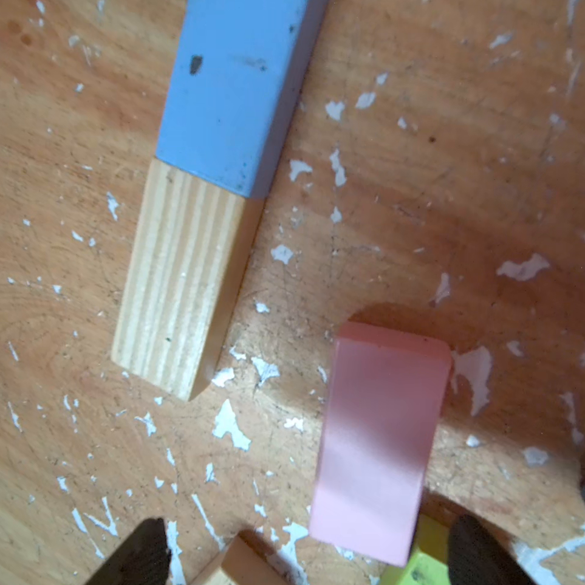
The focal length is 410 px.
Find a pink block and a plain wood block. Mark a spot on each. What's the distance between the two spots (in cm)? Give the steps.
Pink block: pixel (389, 367), depth ≈ 10.5 cm
Plain wood block: pixel (198, 223), depth ≈ 11.0 cm
Difference across the image ≈ 6.2 cm
Depth difference = 11.0 − 10.5 = 0.5 cm
Total distance = √(difference across the image² + depth difference²) = √(6.2² + 0.5²) = 6.2 cm
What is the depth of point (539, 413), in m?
0.113
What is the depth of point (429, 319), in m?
0.115
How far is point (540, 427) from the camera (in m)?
0.114
